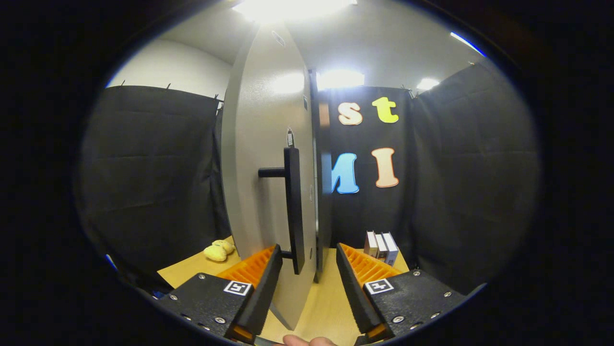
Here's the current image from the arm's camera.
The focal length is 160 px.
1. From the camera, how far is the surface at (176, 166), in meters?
About 0.854 meters.
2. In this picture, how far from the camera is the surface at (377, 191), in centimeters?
About 93.1 centimeters.
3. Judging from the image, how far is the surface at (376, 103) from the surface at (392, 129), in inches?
About 9.9 inches.
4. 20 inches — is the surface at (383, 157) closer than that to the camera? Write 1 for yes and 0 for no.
0
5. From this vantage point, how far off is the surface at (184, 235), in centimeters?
About 83.0 centimeters.
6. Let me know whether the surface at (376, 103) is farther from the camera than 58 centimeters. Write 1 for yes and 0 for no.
1
